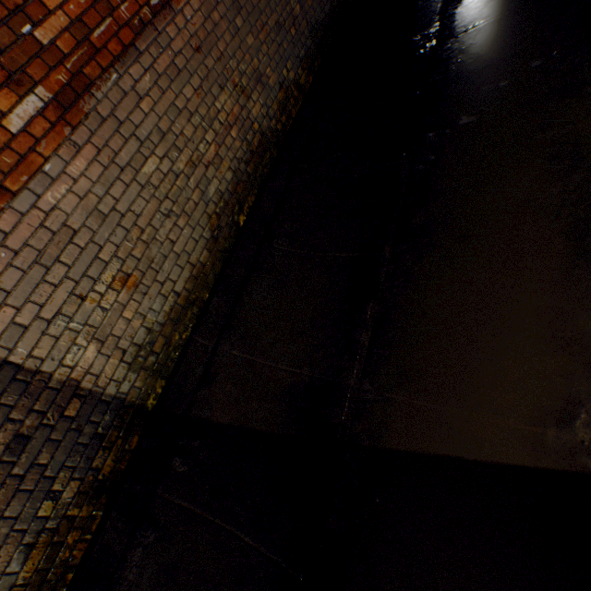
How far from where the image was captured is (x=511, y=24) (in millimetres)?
3611

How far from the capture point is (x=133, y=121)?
241 cm

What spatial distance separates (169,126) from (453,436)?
333cm

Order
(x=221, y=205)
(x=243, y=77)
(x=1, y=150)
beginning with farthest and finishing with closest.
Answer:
1. (x=243, y=77)
2. (x=221, y=205)
3. (x=1, y=150)

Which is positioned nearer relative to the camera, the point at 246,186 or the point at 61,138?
the point at 61,138

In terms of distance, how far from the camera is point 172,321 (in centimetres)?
271

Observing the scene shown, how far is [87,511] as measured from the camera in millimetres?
2209

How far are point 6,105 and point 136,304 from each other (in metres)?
1.47

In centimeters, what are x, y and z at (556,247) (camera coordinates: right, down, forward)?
(187, -34, 211)

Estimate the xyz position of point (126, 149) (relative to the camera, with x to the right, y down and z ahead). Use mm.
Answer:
(-1361, -1175, 2373)

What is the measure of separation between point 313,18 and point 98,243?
460cm

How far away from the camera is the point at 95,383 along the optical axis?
2.24 metres

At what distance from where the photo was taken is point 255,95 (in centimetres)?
347

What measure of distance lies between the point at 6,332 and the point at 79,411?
728mm

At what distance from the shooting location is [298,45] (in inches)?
161

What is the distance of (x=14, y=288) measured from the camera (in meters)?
1.87

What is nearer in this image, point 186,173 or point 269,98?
point 186,173

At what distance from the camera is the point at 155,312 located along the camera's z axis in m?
2.59

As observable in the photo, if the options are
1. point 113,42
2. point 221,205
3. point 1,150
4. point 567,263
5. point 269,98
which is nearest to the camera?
point 1,150

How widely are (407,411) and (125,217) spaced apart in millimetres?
2636

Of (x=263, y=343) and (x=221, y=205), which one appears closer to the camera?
(x=263, y=343)

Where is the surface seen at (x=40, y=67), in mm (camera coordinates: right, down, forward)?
(-1673, -1492, 1937)

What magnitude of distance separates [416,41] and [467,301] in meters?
4.41
